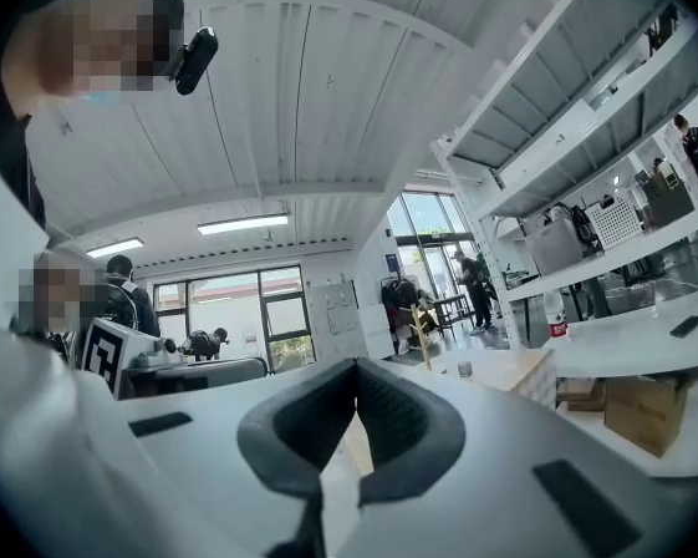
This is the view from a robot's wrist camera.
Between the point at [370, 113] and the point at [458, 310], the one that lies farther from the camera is the point at [458, 310].
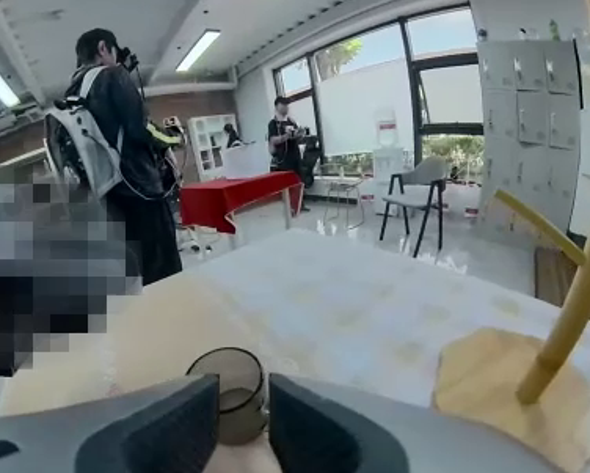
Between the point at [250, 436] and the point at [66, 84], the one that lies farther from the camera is the point at [66, 84].
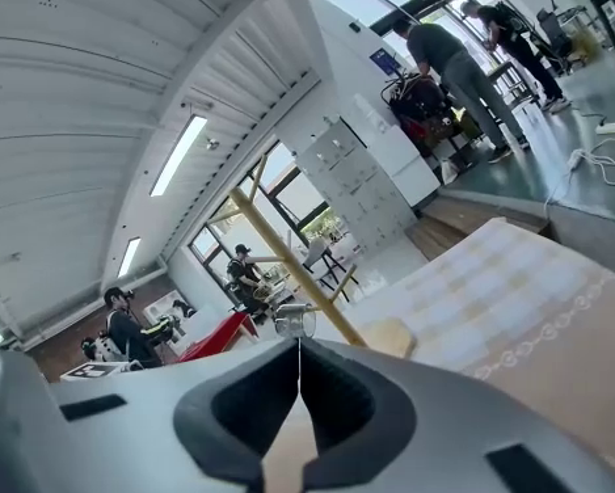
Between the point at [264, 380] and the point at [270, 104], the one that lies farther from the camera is the point at [270, 104].
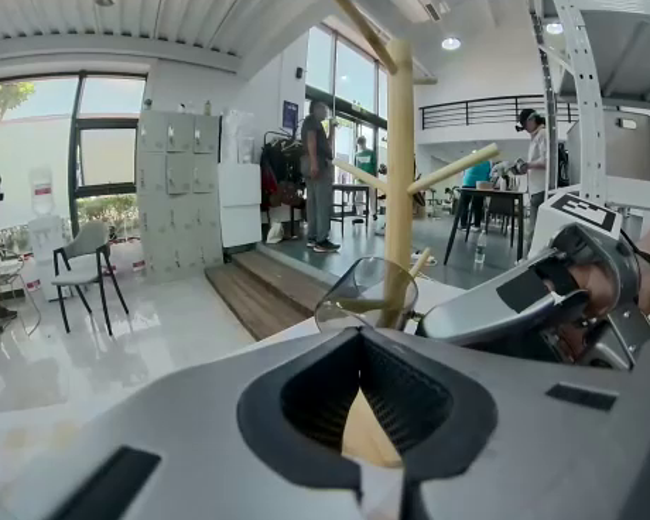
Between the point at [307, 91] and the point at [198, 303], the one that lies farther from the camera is the point at [307, 91].
